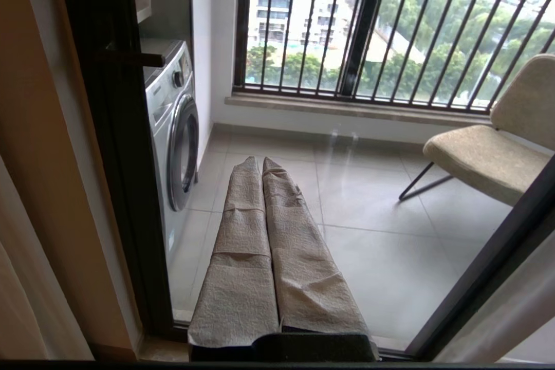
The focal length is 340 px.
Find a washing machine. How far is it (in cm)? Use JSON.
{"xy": [168, 80], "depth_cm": 108.0}
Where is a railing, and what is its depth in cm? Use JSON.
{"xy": [430, 54], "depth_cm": 183.8}
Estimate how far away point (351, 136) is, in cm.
206.6
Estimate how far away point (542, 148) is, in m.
1.557
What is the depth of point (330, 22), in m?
1.807
